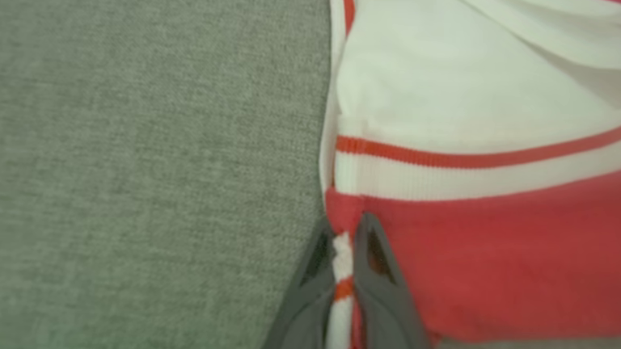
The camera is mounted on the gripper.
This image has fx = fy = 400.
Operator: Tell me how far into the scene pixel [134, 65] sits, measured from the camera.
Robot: Roughly 117 millimetres.
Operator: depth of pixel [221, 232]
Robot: I'd say 96 millimetres.
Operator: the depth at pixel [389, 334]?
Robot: Approximately 67 millimetres.
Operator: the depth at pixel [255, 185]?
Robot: I'd say 103 millimetres.
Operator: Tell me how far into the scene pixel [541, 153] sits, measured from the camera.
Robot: Close to 113 millimetres.
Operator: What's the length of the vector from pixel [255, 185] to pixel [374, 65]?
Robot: 55 millimetres or so.
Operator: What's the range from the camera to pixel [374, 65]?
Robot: Estimated at 124 millimetres.
